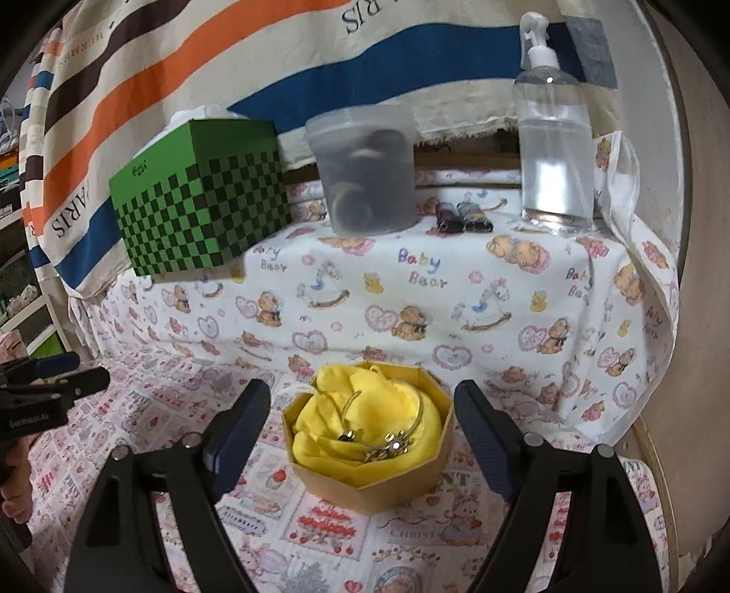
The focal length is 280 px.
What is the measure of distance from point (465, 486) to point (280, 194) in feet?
1.100

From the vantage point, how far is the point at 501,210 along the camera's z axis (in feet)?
0.818

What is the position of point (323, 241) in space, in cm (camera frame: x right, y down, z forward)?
(-3.2, -5.3, 21.9)

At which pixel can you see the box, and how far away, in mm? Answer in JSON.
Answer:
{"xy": [372, 465], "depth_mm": 157}

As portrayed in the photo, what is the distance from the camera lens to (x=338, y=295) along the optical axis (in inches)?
9.26

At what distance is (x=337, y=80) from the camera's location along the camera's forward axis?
0.223 m

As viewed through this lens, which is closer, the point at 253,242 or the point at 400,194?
the point at 400,194

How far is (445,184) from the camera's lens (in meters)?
0.268

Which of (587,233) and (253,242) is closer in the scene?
(587,233)

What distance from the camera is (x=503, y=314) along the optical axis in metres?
0.195

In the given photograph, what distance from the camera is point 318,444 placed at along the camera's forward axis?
0.581 feet

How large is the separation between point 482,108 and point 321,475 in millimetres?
309

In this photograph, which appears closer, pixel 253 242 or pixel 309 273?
pixel 309 273

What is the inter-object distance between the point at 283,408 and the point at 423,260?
18.7 centimetres

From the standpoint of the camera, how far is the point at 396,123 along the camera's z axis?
0.580ft

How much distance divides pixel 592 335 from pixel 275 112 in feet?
1.245

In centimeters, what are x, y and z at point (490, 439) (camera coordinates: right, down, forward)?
(4.0, 4.2, 7.5)

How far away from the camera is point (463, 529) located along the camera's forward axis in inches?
5.02
